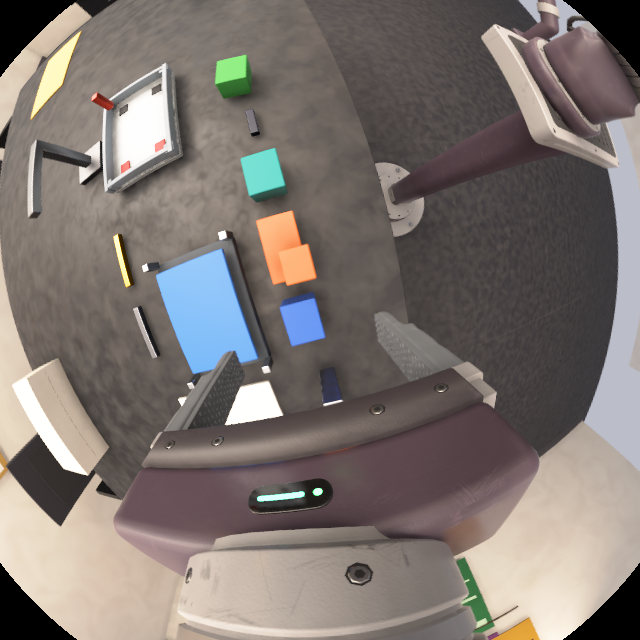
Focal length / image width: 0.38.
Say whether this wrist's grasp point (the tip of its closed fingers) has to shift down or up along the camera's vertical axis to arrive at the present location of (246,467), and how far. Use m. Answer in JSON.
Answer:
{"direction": "down", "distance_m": 0.018}

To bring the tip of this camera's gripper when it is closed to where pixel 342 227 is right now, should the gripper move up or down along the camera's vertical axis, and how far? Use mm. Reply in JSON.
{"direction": "up", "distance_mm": 160}

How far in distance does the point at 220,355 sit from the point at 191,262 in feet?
0.478

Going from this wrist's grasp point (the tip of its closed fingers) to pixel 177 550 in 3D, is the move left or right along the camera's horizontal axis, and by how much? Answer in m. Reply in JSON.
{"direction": "left", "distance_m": 0.022}

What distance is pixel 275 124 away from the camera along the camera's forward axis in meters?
0.291

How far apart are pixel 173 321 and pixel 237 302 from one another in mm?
113

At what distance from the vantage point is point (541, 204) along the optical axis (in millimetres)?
1027

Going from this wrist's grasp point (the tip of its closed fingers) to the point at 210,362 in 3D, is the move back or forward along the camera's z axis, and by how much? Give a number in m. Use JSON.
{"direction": "forward", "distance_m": 0.165}

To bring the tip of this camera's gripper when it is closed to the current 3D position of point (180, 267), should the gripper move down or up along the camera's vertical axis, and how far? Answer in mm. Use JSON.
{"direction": "up", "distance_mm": 97}

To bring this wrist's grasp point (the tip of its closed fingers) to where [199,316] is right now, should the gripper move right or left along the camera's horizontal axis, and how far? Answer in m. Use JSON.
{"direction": "left", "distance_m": 0.168}

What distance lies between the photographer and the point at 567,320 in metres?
1.302

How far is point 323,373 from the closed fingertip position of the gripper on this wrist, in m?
0.217

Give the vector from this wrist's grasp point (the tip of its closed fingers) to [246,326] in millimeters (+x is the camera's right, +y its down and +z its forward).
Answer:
(-96, -11, 153)

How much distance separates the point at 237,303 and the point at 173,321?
0.370 ft

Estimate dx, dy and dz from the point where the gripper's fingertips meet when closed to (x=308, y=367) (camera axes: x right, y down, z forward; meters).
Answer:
(-0.010, 0.061, 0.224)

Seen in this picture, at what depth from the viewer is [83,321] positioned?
352 mm

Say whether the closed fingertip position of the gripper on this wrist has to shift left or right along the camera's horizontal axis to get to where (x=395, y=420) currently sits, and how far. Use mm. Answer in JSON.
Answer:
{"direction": "right", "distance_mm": 30}

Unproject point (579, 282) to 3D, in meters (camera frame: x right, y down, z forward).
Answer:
(2.263, -0.327, 1.214)

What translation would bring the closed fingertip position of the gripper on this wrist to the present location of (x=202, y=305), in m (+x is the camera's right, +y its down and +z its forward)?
(-0.161, -0.042, 0.139)

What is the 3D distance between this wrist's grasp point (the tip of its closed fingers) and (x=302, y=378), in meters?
0.244
